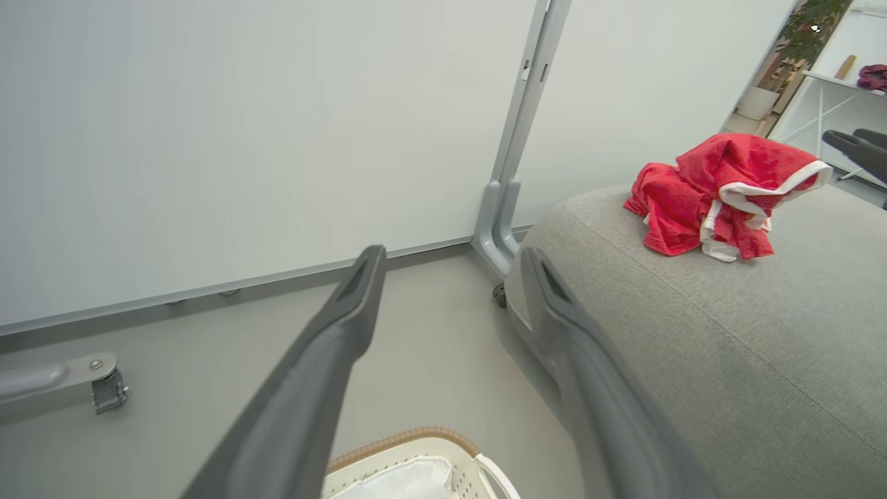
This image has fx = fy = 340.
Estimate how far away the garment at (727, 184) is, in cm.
44.3
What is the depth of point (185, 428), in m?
0.48
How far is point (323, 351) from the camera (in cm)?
7.1
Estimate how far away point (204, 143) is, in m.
0.48
